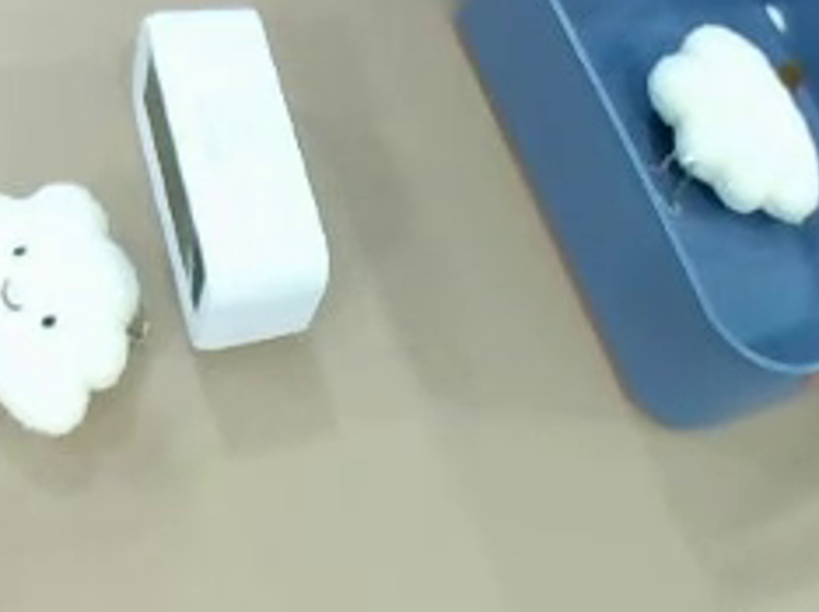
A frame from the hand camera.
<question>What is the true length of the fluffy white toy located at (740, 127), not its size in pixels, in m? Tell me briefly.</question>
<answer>At its longest, the fluffy white toy located at (740, 127) measures roughly 0.104m.</answer>
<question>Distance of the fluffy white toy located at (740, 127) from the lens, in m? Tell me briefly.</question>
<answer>The fluffy white toy located at (740, 127) appears at a camera distance of 0.589m.</answer>
